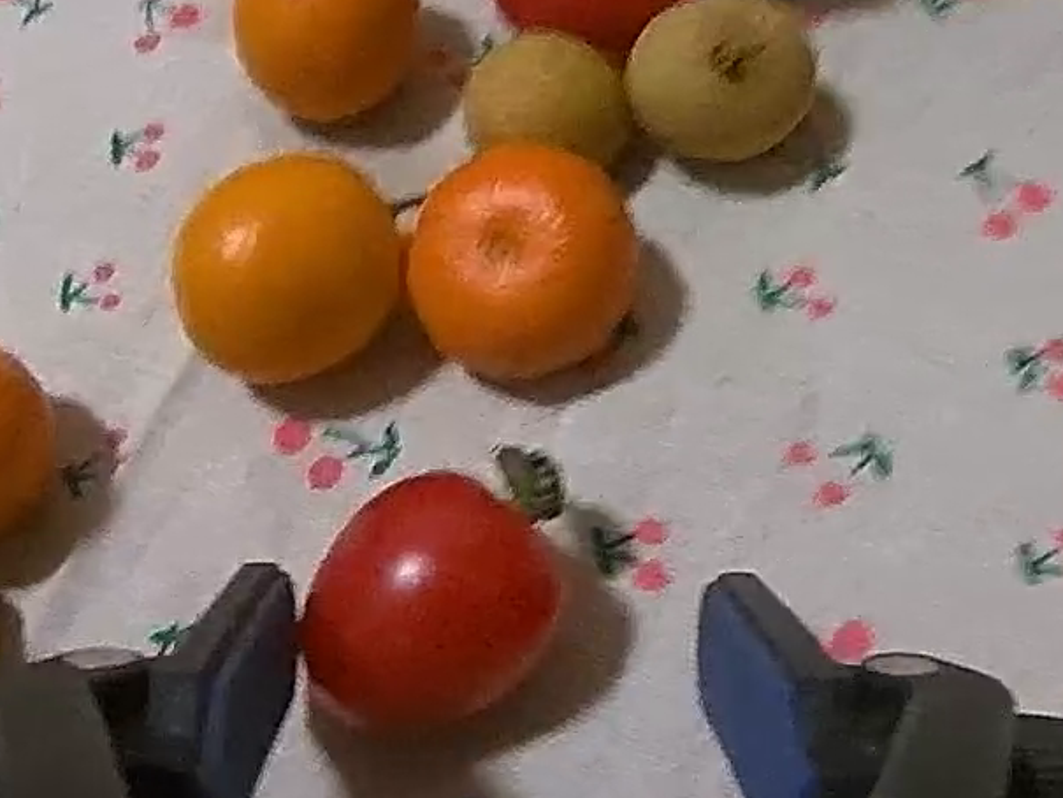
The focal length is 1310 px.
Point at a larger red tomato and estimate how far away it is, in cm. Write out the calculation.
Pixel: (431, 598)
Endpoints: (346, 723), (512, 501)
Span in pixels = sqrt((512 - 346)^2 + (723 - 501)^2) = 277 px
True span: about 3.5 cm
Depth = focal length * true span / span in pixels = 1310 * 3.5 / 277 = 16.6 cm
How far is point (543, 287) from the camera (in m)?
0.183
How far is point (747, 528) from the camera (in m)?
0.182
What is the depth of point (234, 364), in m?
0.191
